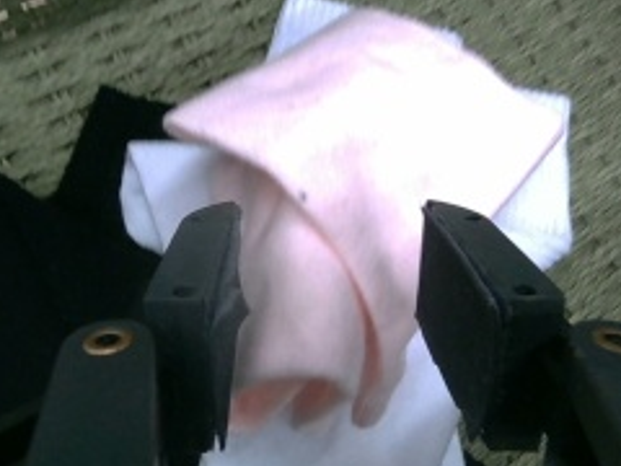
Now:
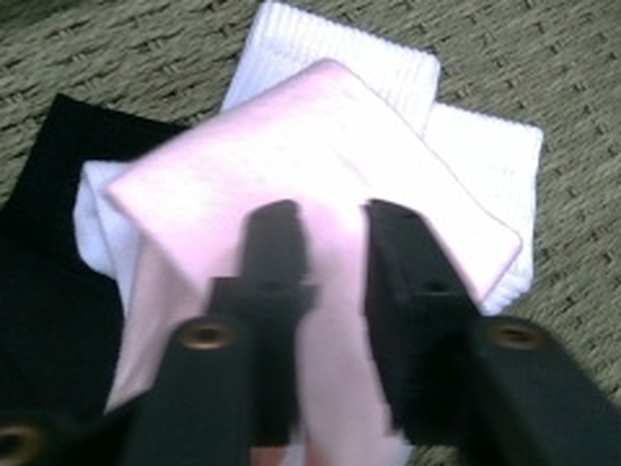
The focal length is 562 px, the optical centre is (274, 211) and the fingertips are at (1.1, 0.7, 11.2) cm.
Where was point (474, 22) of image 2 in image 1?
[493, 3]
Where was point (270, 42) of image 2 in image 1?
[297, 30]
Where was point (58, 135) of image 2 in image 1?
[102, 124]
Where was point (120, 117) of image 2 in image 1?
[159, 107]
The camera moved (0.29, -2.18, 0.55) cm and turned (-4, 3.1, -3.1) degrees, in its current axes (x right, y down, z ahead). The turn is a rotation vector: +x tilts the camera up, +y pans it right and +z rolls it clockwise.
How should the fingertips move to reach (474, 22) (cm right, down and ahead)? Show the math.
Match in image 1: (493, 3)
Lens distortion: small
Without the rotation = (493, 3) rotated by (4, -3.1, 3.1) degrees = (476, -27)
Parallax in y = -27 - 22 = -49 px
Pixels from centre = -27 - 211 = -238 px
Depth = (focal length · move down - pixels from centre · move ahead) / parallax = (562 · (-2.18) - (-238) · 0.55) / (-49) = (-1225.16 - (-130.9)) / (-49) = -1094.26 / (-49) = 22.3 cm
Right of the camera = (x - centre x) · depth / focal length = (474 - 274) · 22.3 / 562 = 7.9 cm
Down from the camera = (y - centre y) · depth / focal length = (22 - 211) · 22.3 / 562 = -7.5 cm
Offset = (right, down, depth) - fingertips = (7.9, -7.5, 22.3) - (1.1, 0.7, 11.2) = (6.8, -8.2, 11.1) cm
Is that point where the fingertips would close? no
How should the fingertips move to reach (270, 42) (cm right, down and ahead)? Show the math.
Match in image 1: (297, 30)
Lens distortion: small
Without the rotation = (297, 30) rotated by (4, -3.1, 3.1) degrees = (278, -13)
Parallax in y = -13 - 42 = -55 px
Pixels from centre = -13 - 211 = -224 px
Depth = (focal length · move down - pixels from centre · move ahead) / parallax = (562 · (-2.18) - (-224) · 0.55) / (-55) = (-1225.16 - (-123.2)) / (-55) = -1101.96 / (-55) = 20.0 cm
Right of the camera = (x - centre x) · depth / focal length = (270 - 274) · 20.0 / 562 = -0.1 cm
Down from the camera = (y - centre y) · depth / focal length = (42 - 211) · 20.0 / 562 = -6.0 cm
Offset = (right, down, depth) - fingertips = (-0.1, -6.0, 20.0) - (1.1, 0.7, 11.2) = (-1.2, -6.7, 8.8) cm
Is that point where the fingertips would close? no
